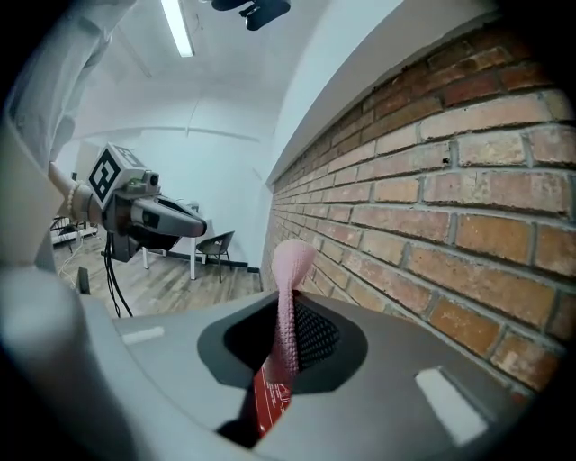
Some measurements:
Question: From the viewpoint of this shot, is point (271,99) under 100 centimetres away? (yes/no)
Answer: No.

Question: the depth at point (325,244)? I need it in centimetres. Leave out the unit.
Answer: 46.0

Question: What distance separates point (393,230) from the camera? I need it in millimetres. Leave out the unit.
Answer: 225

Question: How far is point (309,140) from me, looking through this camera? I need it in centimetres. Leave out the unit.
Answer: 61.2

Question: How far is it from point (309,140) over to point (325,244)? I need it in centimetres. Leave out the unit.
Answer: 51.9

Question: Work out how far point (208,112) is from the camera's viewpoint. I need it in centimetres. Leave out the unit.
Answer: 171.6

